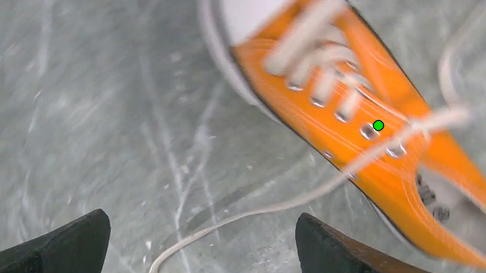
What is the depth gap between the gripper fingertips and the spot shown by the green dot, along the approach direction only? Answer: Roughly 0.059 m
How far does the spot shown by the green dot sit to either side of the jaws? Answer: Right: 0.098 m
